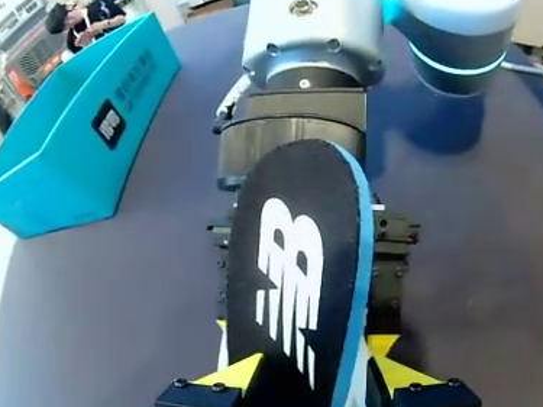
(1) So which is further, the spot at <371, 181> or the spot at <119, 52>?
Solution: the spot at <119, 52>
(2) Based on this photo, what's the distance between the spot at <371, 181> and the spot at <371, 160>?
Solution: about 2.8 centimetres
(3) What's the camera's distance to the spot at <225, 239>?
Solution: about 20.3 centimetres
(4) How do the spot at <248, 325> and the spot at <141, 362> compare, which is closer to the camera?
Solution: the spot at <248, 325>
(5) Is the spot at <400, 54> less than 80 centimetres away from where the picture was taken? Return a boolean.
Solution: true
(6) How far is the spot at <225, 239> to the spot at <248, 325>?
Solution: about 9.2 centimetres
